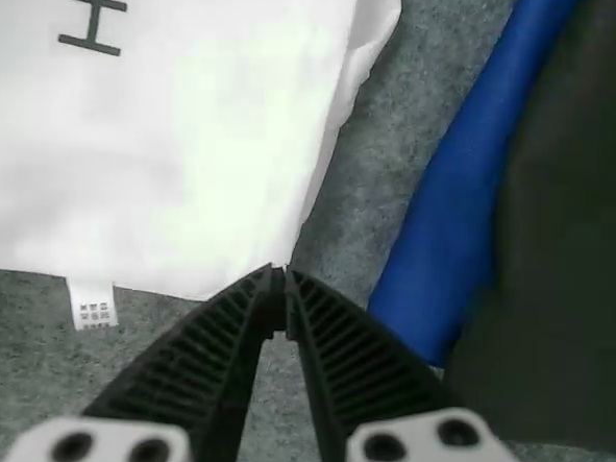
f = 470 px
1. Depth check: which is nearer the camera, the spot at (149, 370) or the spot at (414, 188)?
The spot at (149, 370).
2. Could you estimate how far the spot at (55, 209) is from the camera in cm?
About 17.8 centimetres.
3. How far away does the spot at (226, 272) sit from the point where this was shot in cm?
About 18.8 centimetres.
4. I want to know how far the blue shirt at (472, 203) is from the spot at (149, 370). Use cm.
About 11.8 centimetres.
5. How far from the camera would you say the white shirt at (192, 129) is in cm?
About 17.0 centimetres.
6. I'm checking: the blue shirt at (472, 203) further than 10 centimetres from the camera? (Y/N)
Y.
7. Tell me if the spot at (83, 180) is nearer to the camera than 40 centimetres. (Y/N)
Y.
